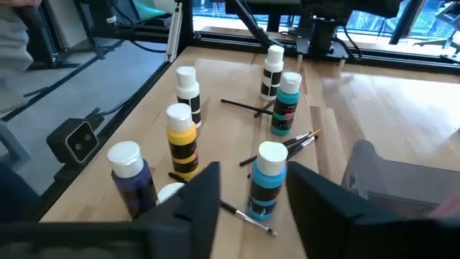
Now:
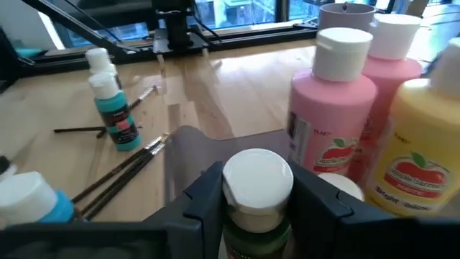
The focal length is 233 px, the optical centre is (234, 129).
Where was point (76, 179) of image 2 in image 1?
[244, 145]
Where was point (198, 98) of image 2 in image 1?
[336, 107]
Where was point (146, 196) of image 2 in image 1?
hidden
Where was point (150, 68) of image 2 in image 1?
[289, 65]
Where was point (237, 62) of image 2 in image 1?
[372, 81]
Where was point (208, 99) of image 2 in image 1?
[346, 111]
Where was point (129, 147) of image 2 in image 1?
[282, 133]
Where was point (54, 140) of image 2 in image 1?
[221, 107]
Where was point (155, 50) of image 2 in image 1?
[298, 50]
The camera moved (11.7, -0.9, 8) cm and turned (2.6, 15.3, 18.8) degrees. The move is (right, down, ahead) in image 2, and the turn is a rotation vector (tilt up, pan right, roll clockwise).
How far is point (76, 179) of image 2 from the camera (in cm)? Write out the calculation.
Match in image 1: (244, 145)
Lens distortion: small
With the camera's turn undone = (244, 145) rotated by (-2.6, -15.3, -18.8) degrees = (189, 162)
Disparity in x = 189 − 76 = 113 px
Pixels from centre = 189 − 234 = -45 px
Depth = (focal length × move right − pixels from centre × move ahead) ÷ disparity = (233 × 11.7 − (-45) × 8) ÷ 113 = (2726.1 − (-360)) ÷ 113 = 3086.1 ÷ 113 = 27.3 cm
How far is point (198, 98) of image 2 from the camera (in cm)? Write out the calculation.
Match in image 1: (336, 107)
Lens distortion: small
With the camera's turn undone = (336, 107) rotated by (-2.6, -15.3, -18.8) degrees = (259, 99)
Disparity in x = 259 − 198 = 61 px
Pixels from centre = 259 − 234 = 25 px
Depth = (focal length × move right − pixels from centre × move ahead) ÷ disparity = (233 × 11.7 − 25 × 8) ÷ 61 = (2726.1 − 200) ÷ 61 = 2526.1 ÷ 61 = 41.4 cm
